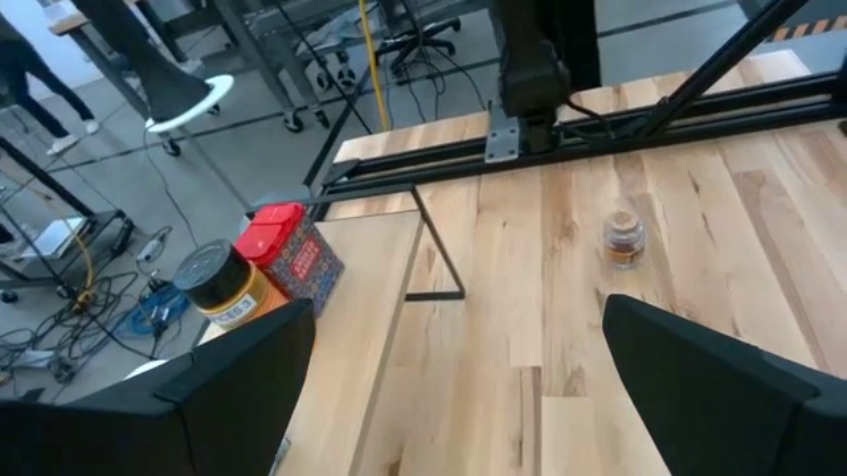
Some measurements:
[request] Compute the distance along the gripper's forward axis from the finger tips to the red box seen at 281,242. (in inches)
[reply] 8.3
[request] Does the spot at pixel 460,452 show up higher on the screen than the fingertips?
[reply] no
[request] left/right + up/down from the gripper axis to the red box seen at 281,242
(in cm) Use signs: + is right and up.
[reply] [-12.2, -5.7]
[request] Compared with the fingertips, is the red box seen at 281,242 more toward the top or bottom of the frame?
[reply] top
